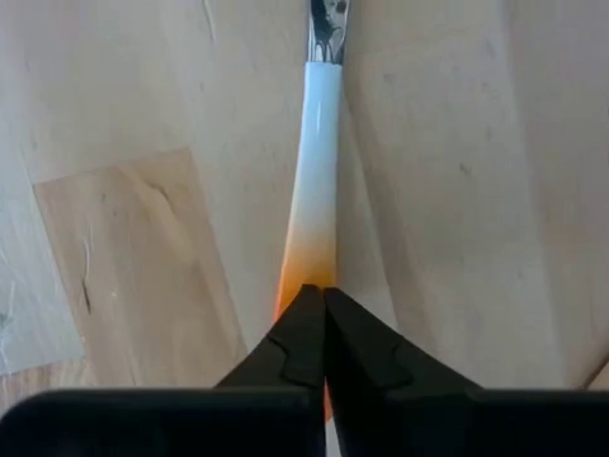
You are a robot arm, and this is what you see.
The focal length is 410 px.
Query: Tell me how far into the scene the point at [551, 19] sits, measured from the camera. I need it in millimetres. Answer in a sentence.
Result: The camera is 97 millimeters from the point at [551, 19].
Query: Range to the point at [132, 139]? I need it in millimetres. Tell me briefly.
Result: Roughly 90 millimeters.
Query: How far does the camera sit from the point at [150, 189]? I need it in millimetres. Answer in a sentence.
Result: The point at [150, 189] sits about 93 millimeters away.
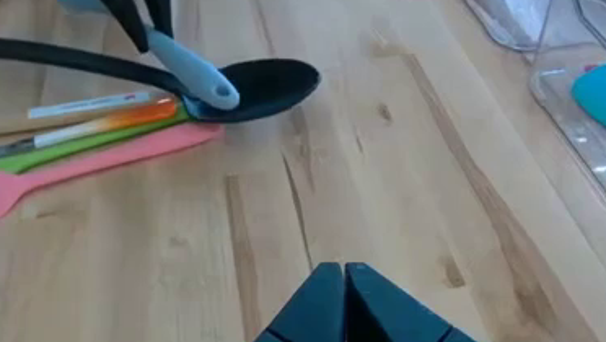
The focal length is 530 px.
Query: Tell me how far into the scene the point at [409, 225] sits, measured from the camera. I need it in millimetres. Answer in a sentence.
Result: The camera is 337 millimeters from the point at [409, 225].
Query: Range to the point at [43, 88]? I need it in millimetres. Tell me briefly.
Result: Roughly 422 millimeters.
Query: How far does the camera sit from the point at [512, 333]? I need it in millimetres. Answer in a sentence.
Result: The point at [512, 333] sits about 288 millimeters away.
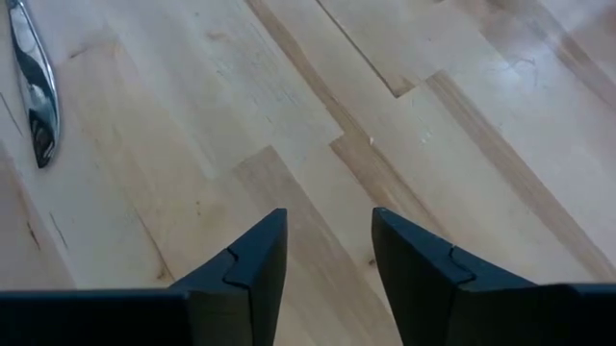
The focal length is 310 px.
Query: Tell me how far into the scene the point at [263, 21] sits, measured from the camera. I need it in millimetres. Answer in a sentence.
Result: The camera is 219 millimeters from the point at [263, 21].
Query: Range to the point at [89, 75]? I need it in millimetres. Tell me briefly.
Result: Roughly 201 millimeters.
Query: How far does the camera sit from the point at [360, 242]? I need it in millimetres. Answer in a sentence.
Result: The point at [360, 242] sits about 185 millimeters away.
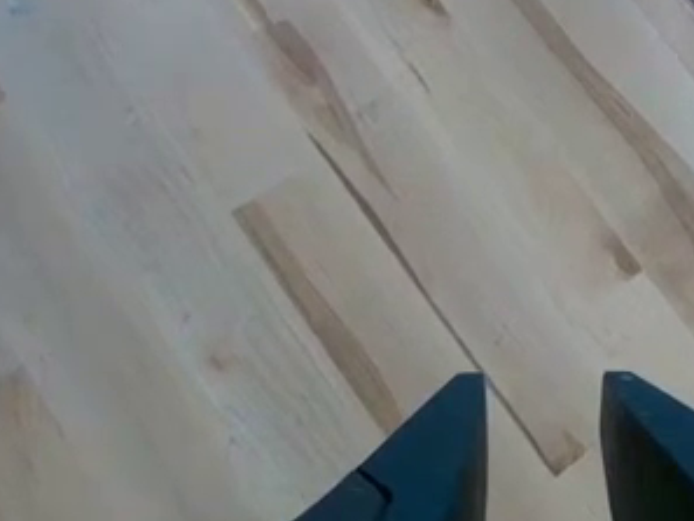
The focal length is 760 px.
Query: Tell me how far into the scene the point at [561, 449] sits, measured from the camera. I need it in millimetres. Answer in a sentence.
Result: The camera is 284 millimeters from the point at [561, 449].
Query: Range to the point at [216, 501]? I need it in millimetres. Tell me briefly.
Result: Roughly 270 millimeters.
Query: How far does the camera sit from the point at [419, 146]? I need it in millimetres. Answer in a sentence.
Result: The point at [419, 146] sits about 322 millimeters away.
